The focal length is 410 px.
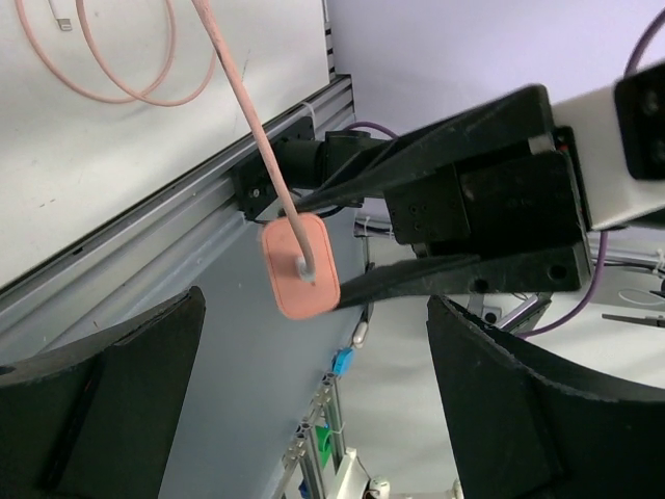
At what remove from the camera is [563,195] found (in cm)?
17.4

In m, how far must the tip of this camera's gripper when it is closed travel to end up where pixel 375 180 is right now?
0.06

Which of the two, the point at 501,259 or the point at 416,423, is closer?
the point at 501,259

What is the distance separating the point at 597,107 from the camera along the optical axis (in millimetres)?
168

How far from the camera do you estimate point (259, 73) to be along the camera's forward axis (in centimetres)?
48.0

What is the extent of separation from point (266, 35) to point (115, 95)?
0.24 metres

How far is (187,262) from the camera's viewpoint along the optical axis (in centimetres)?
40.8

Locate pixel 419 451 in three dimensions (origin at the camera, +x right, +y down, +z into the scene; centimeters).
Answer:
(28.9, 65.2, 132.1)

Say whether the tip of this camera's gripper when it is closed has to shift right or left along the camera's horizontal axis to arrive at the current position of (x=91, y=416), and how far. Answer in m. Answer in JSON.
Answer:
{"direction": "left", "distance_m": 0.042}

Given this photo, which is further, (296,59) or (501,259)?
(296,59)

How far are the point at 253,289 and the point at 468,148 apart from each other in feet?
1.31

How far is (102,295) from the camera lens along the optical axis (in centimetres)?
32.3

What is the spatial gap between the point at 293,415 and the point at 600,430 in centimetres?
70.9

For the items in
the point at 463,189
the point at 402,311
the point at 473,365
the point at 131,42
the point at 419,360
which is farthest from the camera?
the point at 419,360

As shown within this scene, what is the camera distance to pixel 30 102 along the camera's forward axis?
25.7 cm

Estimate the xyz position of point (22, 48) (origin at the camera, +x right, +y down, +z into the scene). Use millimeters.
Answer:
(-191, -126, 249)

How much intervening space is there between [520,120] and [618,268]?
665 millimetres

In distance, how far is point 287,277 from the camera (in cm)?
16.8

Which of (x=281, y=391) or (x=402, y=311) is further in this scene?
(x=402, y=311)

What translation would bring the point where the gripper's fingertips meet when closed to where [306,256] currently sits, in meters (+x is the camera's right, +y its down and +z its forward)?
(-0.004, -0.016, 0.019)

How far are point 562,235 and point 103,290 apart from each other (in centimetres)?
32.2

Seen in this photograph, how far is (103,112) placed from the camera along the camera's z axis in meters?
0.30

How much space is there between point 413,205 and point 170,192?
0.811 ft

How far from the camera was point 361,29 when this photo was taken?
67.7 cm

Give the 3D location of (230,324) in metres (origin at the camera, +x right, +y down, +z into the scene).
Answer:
(-0.122, 0.088, 0.492)

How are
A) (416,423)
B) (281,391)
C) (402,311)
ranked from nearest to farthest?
(281,391) → (402,311) → (416,423)

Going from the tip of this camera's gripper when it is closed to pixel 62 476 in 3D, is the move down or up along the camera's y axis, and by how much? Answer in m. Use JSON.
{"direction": "down", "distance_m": 0.023}
